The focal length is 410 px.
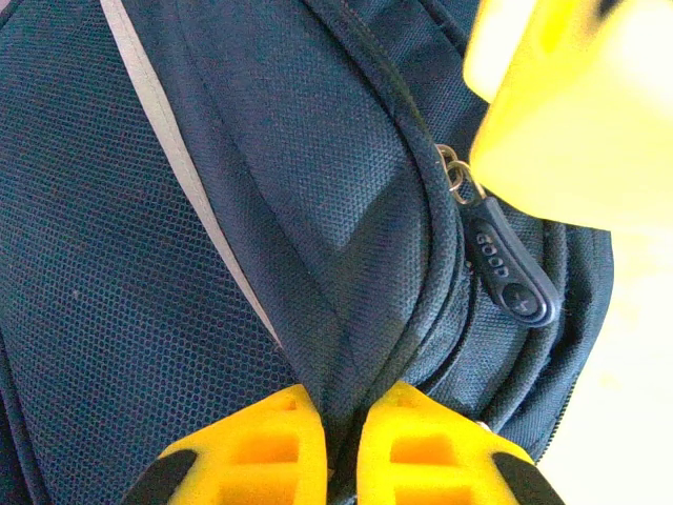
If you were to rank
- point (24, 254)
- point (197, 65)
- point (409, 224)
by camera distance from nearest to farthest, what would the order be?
point (409, 224) → point (197, 65) → point (24, 254)

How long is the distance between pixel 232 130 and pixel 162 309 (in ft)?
0.180

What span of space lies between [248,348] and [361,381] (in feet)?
0.132

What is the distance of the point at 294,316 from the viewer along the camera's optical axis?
0.086 m

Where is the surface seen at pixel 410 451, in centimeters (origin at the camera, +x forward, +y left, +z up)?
(7.2, -1.3, -3.5)

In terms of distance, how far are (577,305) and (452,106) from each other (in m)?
0.068

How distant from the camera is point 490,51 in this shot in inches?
3.30

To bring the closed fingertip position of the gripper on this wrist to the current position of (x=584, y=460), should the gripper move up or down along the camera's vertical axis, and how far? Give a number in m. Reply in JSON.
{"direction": "down", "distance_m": 0.061}

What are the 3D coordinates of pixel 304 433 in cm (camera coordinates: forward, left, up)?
(6.9, 0.5, -3.0)

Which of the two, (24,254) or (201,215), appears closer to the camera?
(201,215)

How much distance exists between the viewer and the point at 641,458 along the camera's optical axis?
17.5 centimetres

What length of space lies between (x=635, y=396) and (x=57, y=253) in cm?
23.8

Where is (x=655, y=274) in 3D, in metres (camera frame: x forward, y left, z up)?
(0.195, -0.152, -0.010)

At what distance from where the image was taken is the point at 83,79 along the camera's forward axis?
146 millimetres

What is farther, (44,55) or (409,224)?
(44,55)

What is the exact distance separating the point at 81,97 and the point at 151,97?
0.040m

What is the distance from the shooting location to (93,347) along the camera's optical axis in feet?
0.405

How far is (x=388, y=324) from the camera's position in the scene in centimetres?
7.7

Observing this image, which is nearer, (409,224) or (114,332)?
(409,224)

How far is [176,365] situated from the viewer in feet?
0.372

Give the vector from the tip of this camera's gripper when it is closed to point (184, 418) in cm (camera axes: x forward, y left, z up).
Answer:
(1.6, 4.2, -1.5)

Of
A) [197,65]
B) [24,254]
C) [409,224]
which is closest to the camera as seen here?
[409,224]

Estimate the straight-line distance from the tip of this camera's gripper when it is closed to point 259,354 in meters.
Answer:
0.024

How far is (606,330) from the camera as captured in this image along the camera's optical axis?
0.193 metres

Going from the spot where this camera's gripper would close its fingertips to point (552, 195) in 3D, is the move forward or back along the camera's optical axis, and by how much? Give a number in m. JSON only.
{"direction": "back", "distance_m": 0.038}

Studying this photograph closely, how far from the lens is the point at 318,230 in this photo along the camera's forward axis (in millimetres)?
86

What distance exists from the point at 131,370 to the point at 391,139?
0.096 meters
